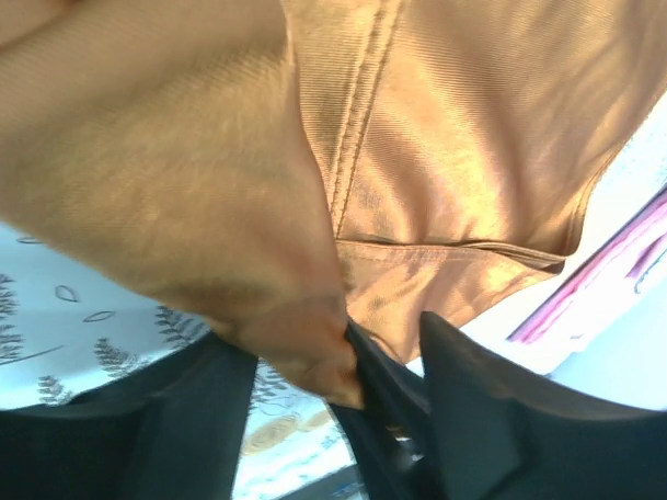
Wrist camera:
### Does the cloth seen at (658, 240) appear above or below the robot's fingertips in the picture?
above

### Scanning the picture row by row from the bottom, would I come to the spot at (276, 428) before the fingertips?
yes

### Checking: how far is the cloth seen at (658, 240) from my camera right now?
37.2 centimetres

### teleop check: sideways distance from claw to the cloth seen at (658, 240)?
right 27.8 centimetres

